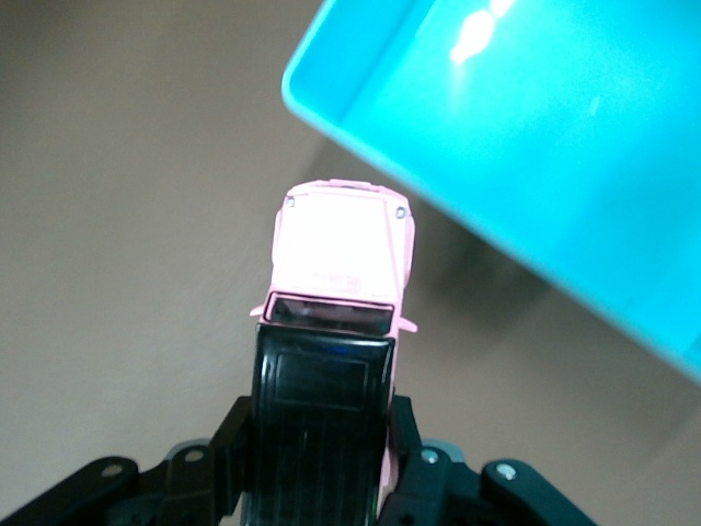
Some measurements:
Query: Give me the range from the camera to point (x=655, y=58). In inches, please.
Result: 11.2
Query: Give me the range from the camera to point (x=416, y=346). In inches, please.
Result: 12.7
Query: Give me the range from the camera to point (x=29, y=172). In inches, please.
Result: 13.9
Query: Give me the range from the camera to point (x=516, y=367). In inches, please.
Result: 12.3
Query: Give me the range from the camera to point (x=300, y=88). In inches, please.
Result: 9.3
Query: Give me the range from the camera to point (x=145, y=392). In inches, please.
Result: 14.0
